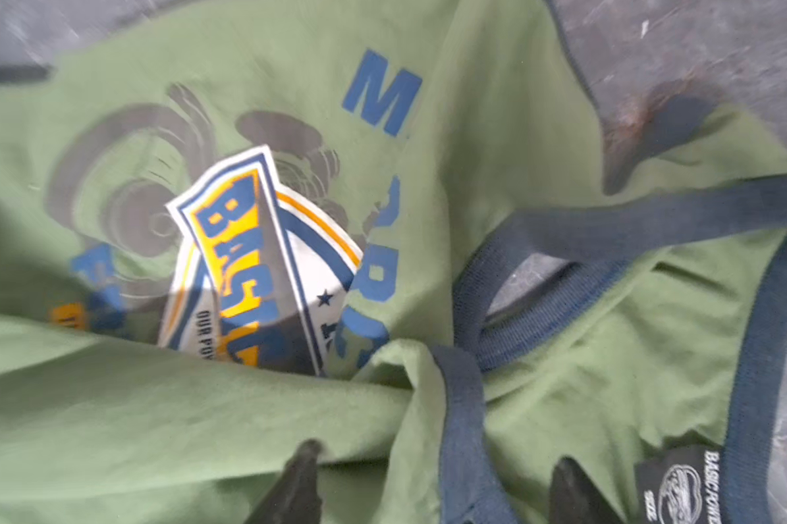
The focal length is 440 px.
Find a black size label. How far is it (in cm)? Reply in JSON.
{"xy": [677, 479], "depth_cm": 18.7}
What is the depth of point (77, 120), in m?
0.205
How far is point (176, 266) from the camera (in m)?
0.205
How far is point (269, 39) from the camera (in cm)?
20.2
